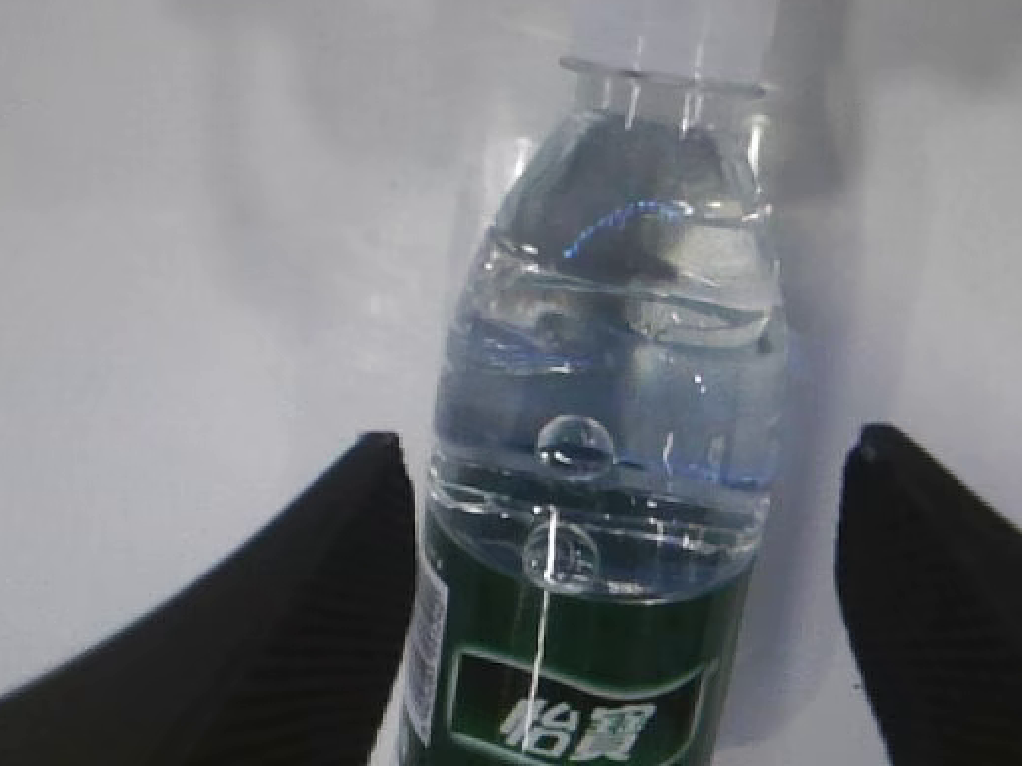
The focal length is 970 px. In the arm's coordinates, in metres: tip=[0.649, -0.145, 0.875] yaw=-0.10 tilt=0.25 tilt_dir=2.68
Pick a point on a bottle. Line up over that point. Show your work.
Bottle: pixel (610, 399)
Spot straight below the gripper: (656, 362)
Error right in the picture: about -0.007 m
Error up in the picture: about -0.005 m
Picture right, in the arm's axes = (cos(yaw), sin(yaw)) = (cos(-0.10), sin(-0.10)) = (0.995, -0.100)
Picture up, in the arm's axes = (-sin(yaw), cos(yaw)) = (0.100, 0.995)
Move = error right * picture right + error up * picture up = -0.007 * (0.995, -0.100) + (-0.005) * (0.100, 0.995) = (-0.007, -0.004) m
New position = tip + move = (0.649, -0.145) + (-0.007, -0.004) = (0.642, -0.149) m
Distance to move = sqrt((-0.007)^2 + (-0.004)^2) = 0.008 m
Lined up already (within 0.02 m)? 0.008 < 0.02, so yes
